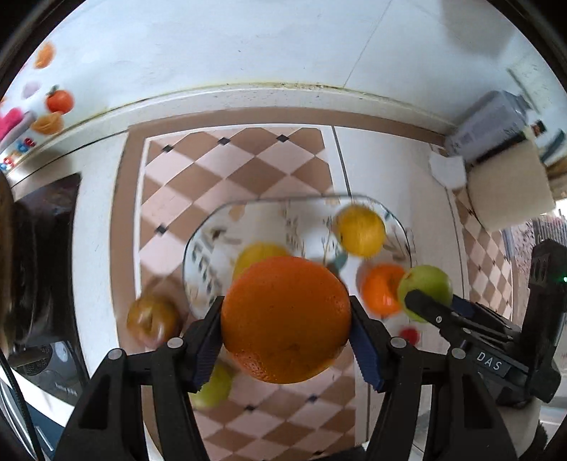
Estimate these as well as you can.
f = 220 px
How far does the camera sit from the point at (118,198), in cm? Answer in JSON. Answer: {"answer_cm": 24.6}
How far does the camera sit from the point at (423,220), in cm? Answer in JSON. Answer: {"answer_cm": 30.8}
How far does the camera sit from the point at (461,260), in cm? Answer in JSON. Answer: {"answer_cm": 30.7}
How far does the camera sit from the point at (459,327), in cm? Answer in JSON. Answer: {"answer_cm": 10.3}
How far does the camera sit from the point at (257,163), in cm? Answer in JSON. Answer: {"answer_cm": 28.6}
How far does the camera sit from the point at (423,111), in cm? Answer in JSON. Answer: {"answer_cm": 31.9}
